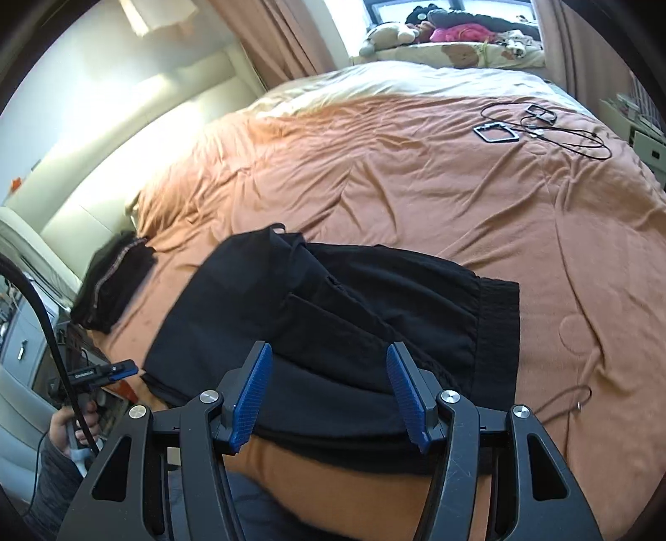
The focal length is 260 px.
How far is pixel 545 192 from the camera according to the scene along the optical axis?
0.324 m

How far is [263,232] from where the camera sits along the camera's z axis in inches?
16.79

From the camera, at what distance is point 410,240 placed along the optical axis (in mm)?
379

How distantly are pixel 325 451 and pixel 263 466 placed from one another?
0.270 feet

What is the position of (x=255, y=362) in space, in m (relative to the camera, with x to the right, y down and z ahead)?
(-0.031, 0.037, 0.099)

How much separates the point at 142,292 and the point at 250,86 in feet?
5.090

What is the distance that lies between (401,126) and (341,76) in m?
0.771

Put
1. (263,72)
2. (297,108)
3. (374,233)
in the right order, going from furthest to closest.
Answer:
(263,72) > (297,108) > (374,233)

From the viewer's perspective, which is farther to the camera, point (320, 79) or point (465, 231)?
point (320, 79)

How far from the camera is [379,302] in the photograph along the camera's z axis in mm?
289

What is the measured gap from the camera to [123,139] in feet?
2.504

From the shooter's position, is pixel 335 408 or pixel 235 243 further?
pixel 235 243

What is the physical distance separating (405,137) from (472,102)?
0.331 metres

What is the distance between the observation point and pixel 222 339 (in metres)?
0.343

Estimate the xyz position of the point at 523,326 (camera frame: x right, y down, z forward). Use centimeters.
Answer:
(21.3, 6.0, 23.6)

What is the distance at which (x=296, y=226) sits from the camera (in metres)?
0.489

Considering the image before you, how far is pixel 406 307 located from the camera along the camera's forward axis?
0.895 ft
